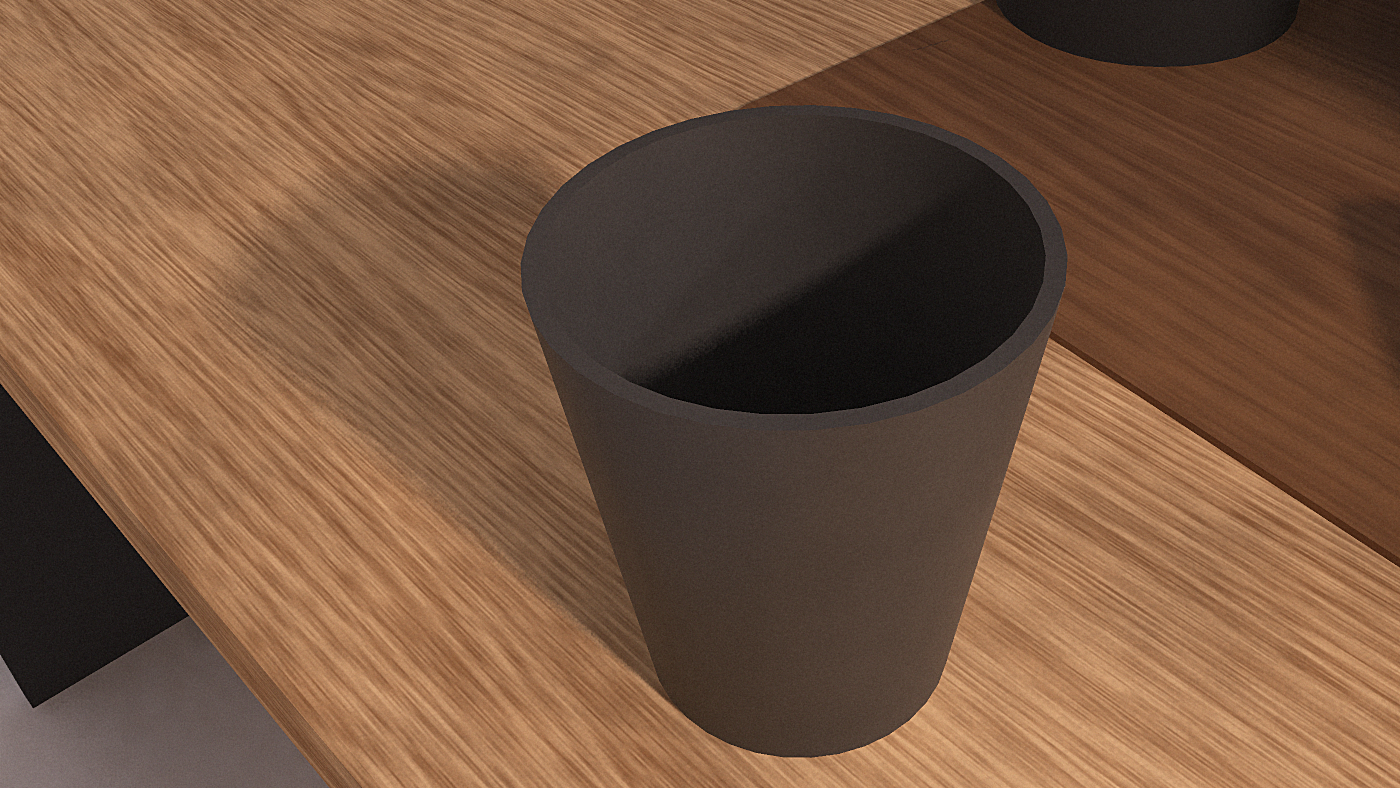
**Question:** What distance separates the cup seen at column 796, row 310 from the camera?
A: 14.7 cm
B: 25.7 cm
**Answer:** B

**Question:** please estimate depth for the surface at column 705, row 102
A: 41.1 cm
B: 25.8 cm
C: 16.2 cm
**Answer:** A

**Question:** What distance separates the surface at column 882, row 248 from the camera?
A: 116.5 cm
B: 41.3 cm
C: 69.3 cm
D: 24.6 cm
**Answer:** D

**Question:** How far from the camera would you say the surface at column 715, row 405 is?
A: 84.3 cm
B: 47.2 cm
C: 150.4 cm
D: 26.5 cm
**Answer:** D

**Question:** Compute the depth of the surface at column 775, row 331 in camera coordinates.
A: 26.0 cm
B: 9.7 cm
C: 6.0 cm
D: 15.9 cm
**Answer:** A

